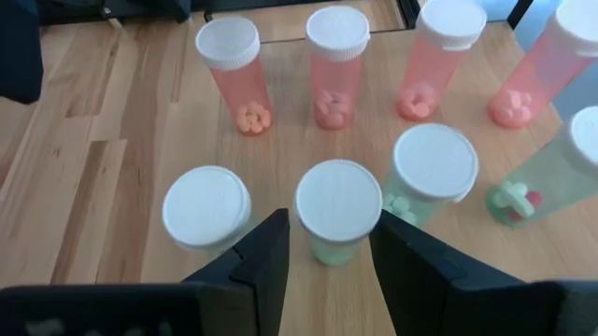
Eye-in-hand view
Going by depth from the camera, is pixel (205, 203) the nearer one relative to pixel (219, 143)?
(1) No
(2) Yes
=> (2)
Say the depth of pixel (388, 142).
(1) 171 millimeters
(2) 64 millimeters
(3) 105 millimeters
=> (1)
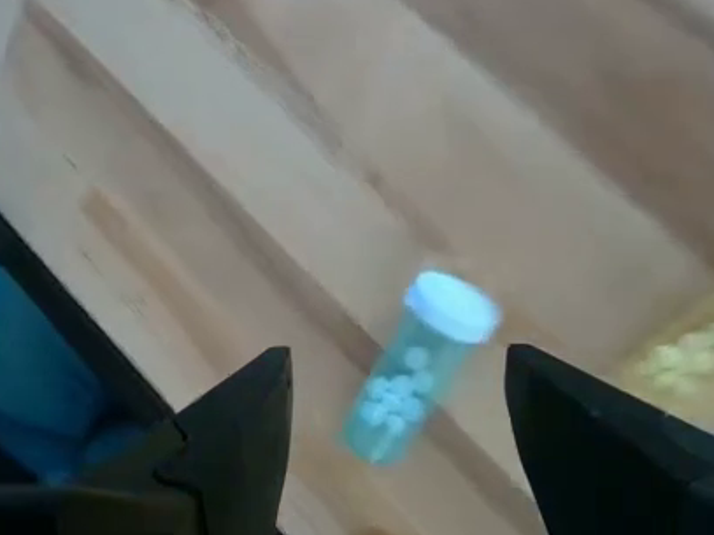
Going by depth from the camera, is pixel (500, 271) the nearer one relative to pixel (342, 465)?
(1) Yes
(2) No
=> (1)
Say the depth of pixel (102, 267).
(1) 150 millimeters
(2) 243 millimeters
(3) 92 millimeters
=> (2)
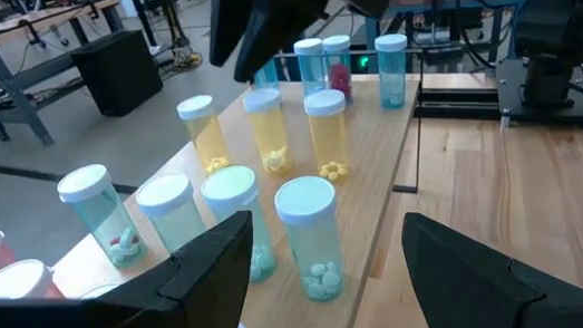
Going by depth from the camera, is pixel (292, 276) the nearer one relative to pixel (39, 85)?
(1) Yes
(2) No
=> (1)
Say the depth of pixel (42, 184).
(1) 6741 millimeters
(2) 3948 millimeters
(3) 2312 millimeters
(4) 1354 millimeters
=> (3)
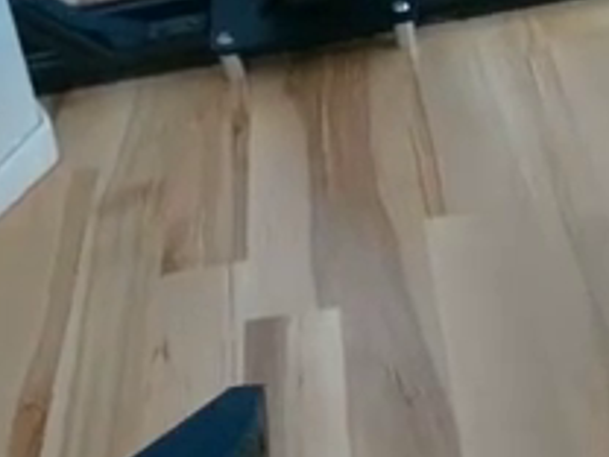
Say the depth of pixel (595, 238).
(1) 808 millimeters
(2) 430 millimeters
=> (2)
